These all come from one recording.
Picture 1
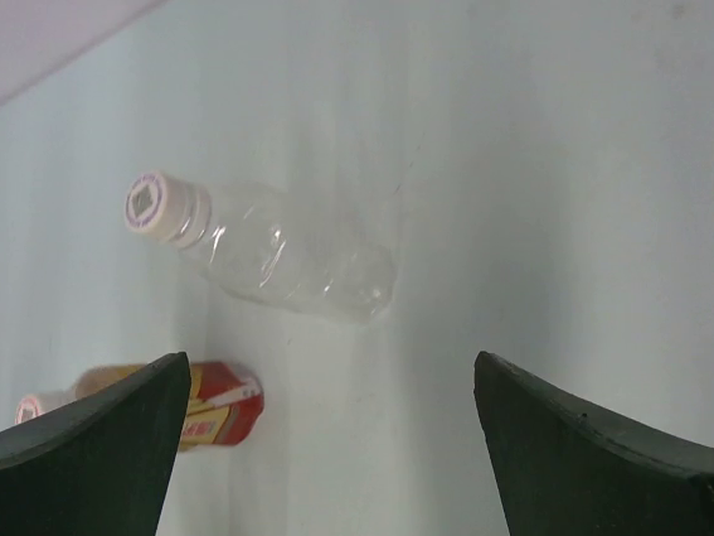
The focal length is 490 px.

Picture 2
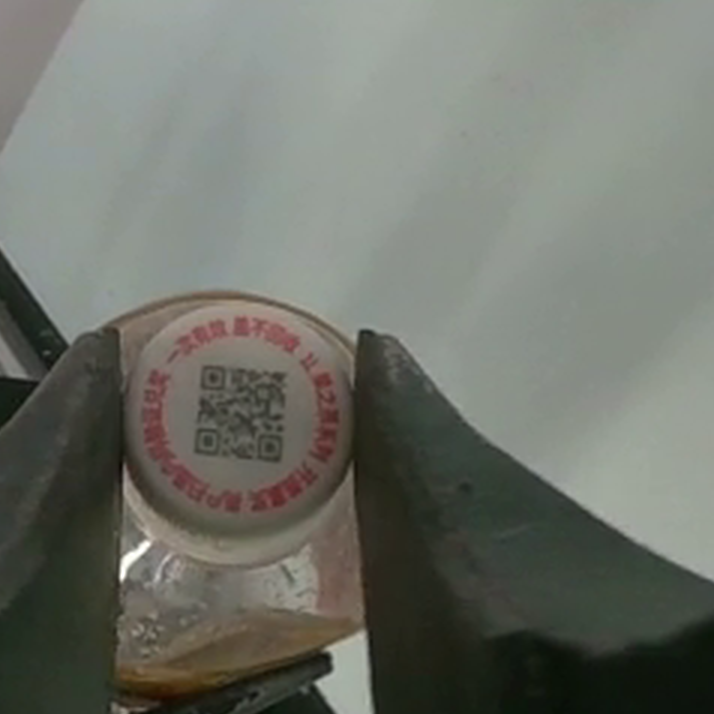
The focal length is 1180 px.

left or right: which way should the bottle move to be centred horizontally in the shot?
right
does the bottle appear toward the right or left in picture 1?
left
